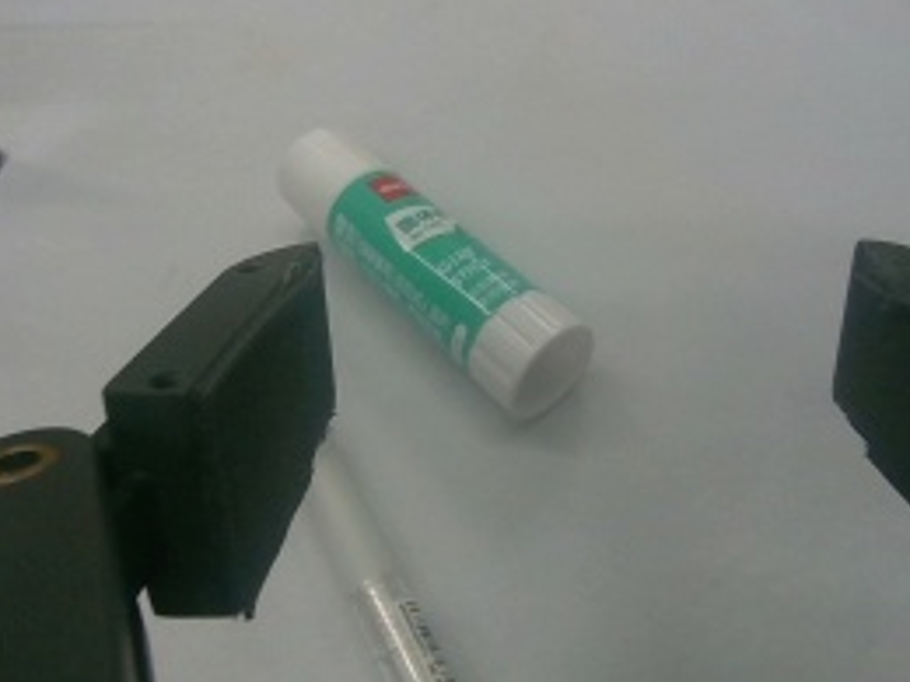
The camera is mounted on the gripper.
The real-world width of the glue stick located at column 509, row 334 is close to 2.3 cm.
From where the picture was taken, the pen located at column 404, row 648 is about 14.3 cm away.
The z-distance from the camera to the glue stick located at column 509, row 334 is 15.9 cm.
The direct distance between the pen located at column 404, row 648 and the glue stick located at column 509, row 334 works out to 6.4 cm.
